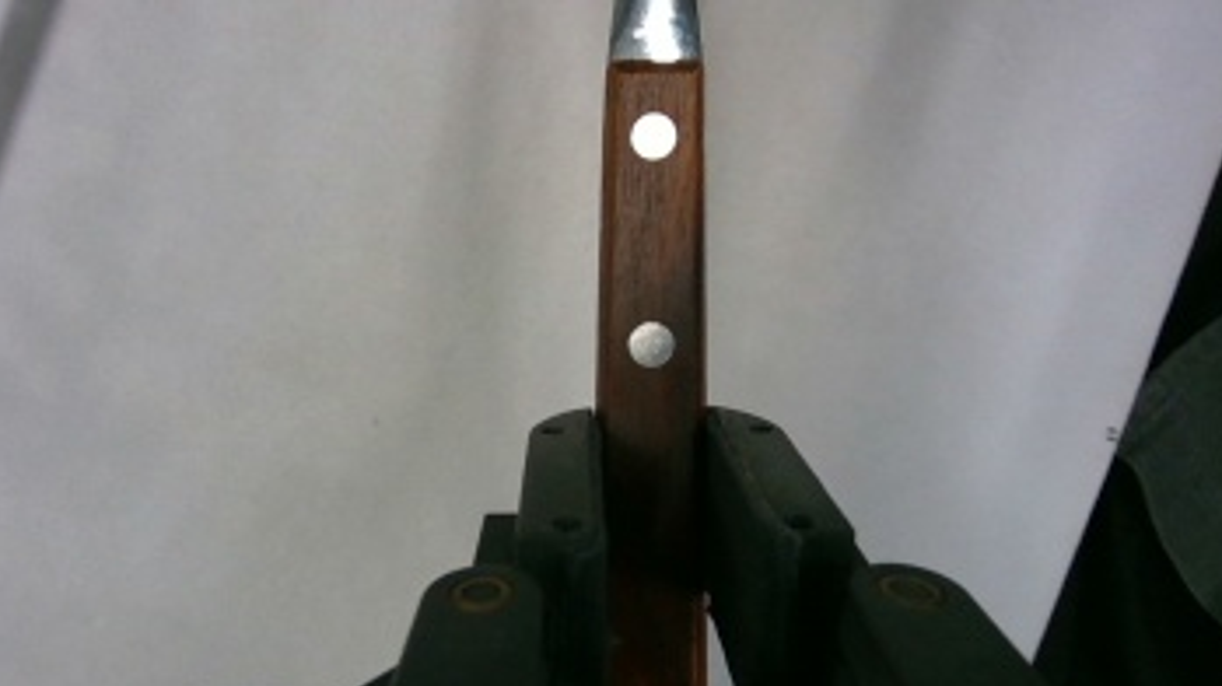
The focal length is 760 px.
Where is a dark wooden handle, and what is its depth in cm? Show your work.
Pixel: (653, 397)
Edge pixels: (602, 428), (697, 428)
Apparent span = 697 - 602 = 95 px
Real span ≈ 1.2 cm
Depth = focal length × real span / apparent span = 760 × 1.2 / 95 = 9.6 cm
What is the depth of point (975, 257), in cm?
15.5
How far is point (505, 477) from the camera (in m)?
0.147
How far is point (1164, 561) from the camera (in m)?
0.222
